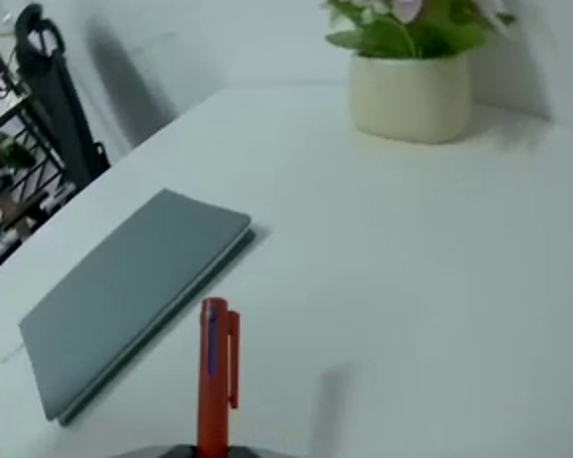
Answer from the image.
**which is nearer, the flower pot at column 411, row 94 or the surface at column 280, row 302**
surface at column 280, row 302

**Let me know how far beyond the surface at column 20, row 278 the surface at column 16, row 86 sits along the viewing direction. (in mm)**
653

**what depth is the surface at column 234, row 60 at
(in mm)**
592

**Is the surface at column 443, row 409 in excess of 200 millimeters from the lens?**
no

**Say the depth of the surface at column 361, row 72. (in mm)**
312

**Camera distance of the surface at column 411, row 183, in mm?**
268

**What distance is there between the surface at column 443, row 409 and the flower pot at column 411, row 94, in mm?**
271

